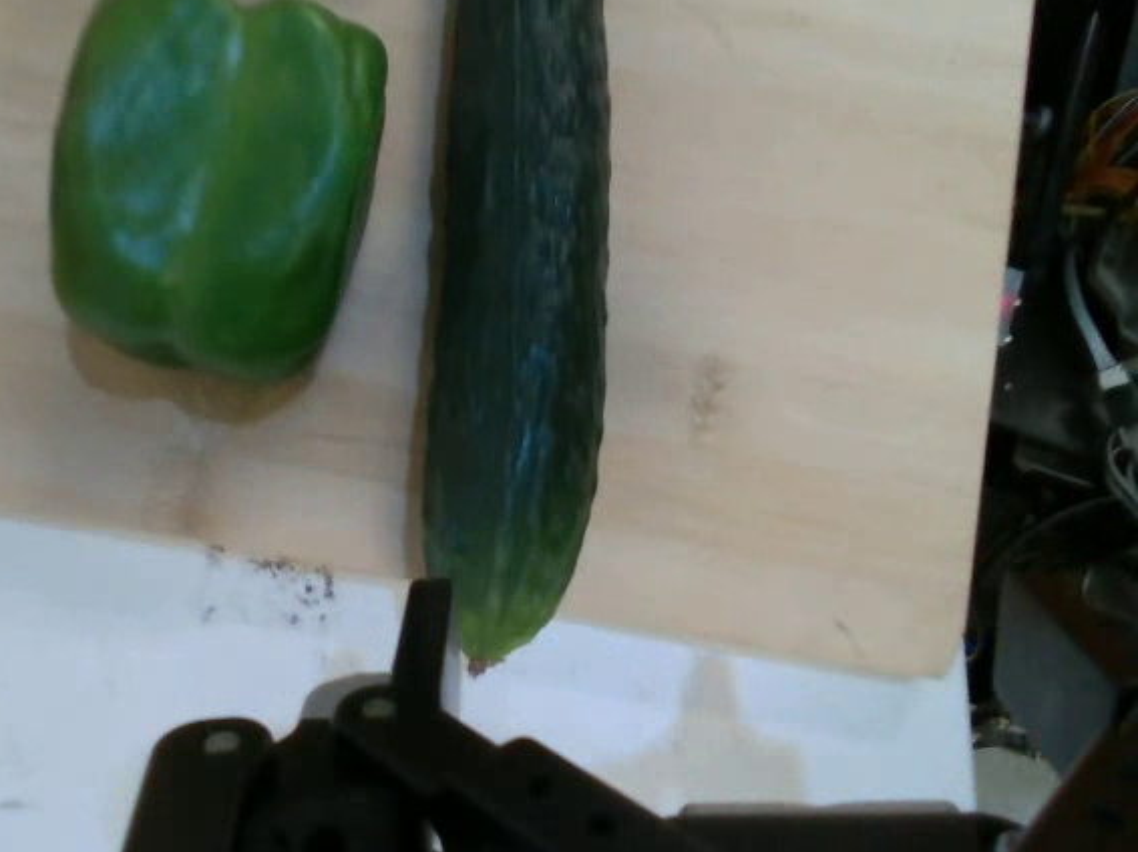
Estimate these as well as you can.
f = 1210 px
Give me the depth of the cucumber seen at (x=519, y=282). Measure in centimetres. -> 25.1 cm
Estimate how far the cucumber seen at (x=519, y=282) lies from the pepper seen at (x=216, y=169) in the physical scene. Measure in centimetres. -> 6.4 cm
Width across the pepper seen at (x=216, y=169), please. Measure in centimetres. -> 6.3 cm
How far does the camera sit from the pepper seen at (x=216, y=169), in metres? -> 0.240 m
